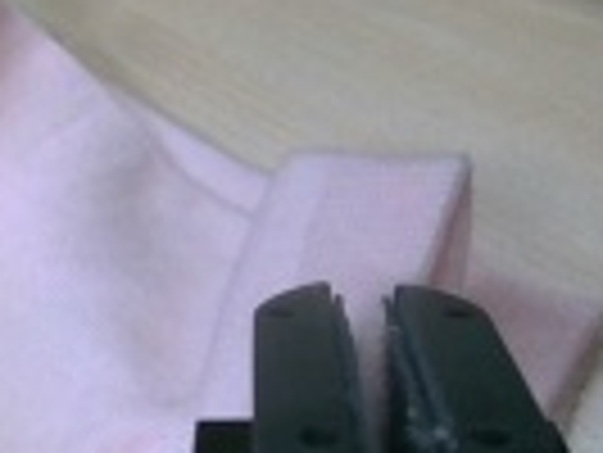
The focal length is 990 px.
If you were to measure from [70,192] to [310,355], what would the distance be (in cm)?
8.8

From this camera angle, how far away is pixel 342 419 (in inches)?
3.05

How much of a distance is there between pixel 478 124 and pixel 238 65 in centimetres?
5.0

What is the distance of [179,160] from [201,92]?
0.059 ft

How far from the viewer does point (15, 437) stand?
0.454ft

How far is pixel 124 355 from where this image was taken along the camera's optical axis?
138 mm

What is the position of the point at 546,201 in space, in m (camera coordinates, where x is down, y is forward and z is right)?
(-0.004, 0.149, 0.037)

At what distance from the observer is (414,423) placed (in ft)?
0.271

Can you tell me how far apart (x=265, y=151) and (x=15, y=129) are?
0.143 ft

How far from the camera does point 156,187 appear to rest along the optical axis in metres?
0.170

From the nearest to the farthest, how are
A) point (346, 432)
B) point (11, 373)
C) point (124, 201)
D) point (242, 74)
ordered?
1. point (346, 432)
2. point (11, 373)
3. point (124, 201)
4. point (242, 74)

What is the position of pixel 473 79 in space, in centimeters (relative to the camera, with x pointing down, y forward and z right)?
(-2.4, 16.6, 2.8)

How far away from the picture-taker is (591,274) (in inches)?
5.54

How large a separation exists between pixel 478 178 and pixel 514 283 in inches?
0.83

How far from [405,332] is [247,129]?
0.304 ft

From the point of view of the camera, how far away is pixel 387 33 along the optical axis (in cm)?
17.8

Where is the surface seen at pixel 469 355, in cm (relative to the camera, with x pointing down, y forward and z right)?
(1.2, 8.7, 1.5)

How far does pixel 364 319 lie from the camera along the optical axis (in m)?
0.101

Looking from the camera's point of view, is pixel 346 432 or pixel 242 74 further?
pixel 242 74

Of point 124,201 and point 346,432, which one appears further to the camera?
point 124,201

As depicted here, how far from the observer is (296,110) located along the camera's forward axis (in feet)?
0.581

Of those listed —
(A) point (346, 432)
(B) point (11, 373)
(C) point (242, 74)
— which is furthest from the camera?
(C) point (242, 74)

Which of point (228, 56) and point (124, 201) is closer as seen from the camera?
point (124, 201)
